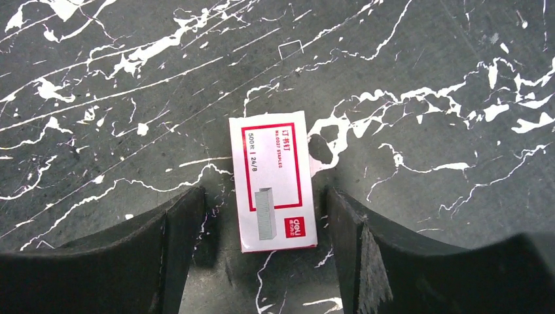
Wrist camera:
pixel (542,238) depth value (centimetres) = 3.4
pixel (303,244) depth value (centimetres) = 14.3
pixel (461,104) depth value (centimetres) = 15.6
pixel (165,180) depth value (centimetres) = 15.4
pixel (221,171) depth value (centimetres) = 15.4
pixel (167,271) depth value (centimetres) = 10.1
